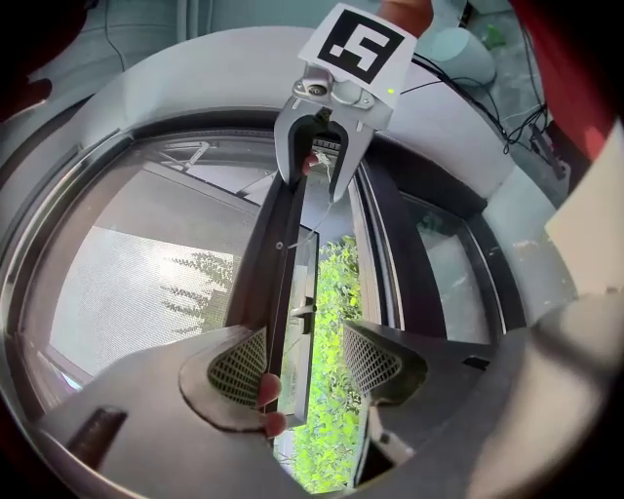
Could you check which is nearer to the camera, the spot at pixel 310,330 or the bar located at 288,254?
The bar located at 288,254
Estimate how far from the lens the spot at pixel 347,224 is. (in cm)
Approx. 68.0 centimeters
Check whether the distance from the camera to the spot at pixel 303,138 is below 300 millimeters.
Yep
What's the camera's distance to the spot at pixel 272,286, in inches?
Approx. 4.2 inches
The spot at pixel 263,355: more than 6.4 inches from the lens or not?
Nope
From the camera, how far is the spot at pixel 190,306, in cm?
Approx. 29.9 centimeters
